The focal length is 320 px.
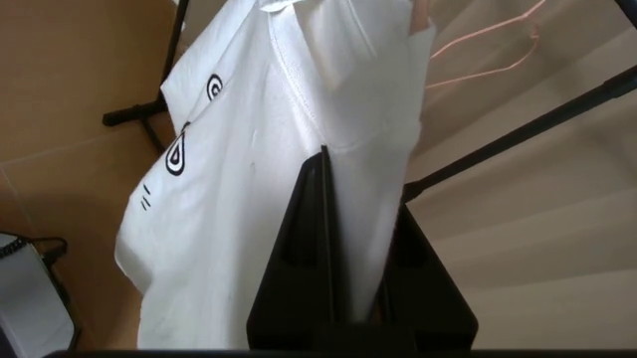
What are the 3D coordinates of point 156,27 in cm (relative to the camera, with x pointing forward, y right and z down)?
(140.8, -69.4, -66.6)

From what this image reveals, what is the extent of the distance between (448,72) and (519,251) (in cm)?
46.8

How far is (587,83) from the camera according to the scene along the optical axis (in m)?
0.57

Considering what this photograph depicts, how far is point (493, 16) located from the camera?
2.119 feet

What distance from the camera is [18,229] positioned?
2.903 feet

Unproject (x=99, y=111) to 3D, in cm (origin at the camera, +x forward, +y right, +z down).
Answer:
(112.9, -76.1, -23.6)

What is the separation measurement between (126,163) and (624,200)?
1349 mm

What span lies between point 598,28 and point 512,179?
12.67 inches

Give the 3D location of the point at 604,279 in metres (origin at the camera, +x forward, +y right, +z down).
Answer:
(0.662, 0.609, 0.214)

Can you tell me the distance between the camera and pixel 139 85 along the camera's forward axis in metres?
1.26

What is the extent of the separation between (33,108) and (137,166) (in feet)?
1.14

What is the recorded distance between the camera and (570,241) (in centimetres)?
68.5

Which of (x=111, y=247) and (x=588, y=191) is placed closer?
(x=588, y=191)

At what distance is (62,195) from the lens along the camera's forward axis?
0.97 metres

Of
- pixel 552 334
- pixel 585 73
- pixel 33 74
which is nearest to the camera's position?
pixel 585 73

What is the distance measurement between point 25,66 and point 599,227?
1.65 meters

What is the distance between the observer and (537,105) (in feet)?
2.11

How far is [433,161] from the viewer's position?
863mm

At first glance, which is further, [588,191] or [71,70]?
[71,70]

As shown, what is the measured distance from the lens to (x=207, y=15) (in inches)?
46.43

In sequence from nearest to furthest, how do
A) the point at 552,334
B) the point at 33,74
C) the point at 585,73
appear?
the point at 585,73
the point at 552,334
the point at 33,74

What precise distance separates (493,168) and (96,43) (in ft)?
4.70
